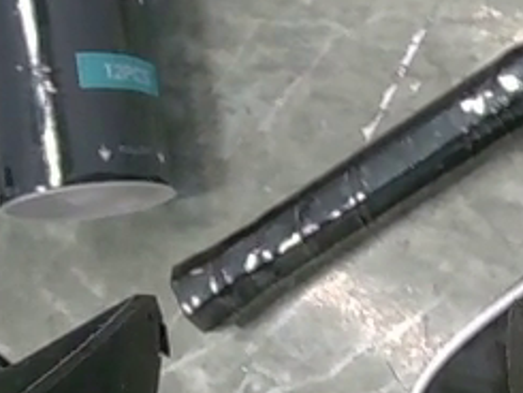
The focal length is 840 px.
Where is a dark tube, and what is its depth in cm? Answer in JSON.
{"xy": [71, 71], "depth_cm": 30.3}
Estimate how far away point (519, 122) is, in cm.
28.0
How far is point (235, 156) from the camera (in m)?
0.340
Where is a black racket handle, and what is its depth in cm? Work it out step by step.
Position in the image: (218, 283)
Edges: (414, 117), (450, 172)
Span in the image = √((450 − 414)² + (172 − 117)²) = 66 px
Physical span ≈ 2.3 cm
Distance = focal length × physical span / span in the image = 840 × 2.3 / 66 = 29.3 cm
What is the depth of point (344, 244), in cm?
32.0
